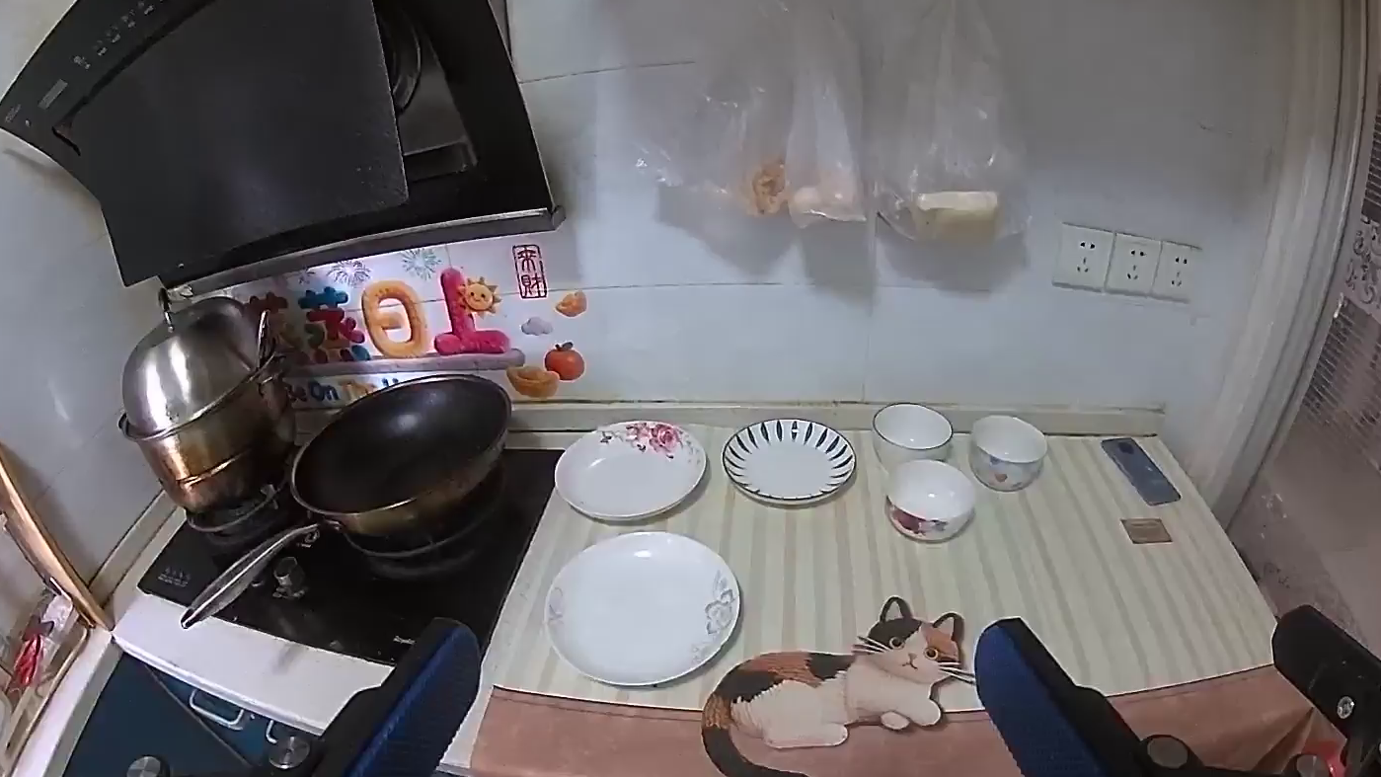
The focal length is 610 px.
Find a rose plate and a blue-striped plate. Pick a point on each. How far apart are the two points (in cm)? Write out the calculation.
Rose plate: pixel (631, 467), depth ≈ 80.4 cm
Blue-striped plate: pixel (789, 458), depth ≈ 80.6 cm
Difference in the image plane ≈ 21.0 cm
Depth difference = 80.6 - 80.4 = 0.2 cm
Distance = √(difference in the image plane² + depth difference²) = √(21.0² + 0.2²) = 21.0 cm
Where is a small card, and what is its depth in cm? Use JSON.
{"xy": [1146, 530], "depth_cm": 64.8}
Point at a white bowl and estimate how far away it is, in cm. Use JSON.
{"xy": [910, 432], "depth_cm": 77.2}
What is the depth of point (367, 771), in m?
0.07
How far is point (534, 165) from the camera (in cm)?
57.6
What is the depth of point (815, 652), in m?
0.57
